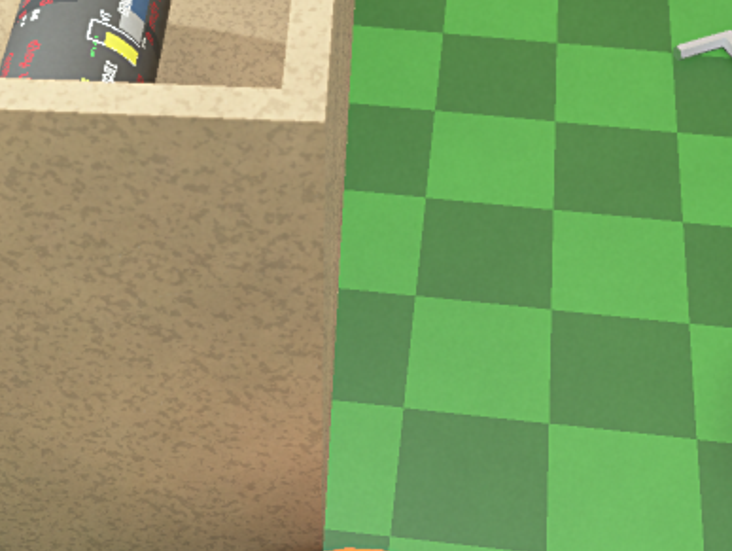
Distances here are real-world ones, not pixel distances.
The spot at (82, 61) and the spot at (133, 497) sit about six inches from each other.
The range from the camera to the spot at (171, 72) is nineteen inches.
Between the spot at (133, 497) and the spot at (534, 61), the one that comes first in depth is the spot at (133, 497).
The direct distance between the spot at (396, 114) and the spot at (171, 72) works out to three inches.
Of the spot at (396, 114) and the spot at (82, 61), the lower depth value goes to the spot at (82, 61).
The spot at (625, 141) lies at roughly nineteen inches from the camera.
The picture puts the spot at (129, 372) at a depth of twelve inches.
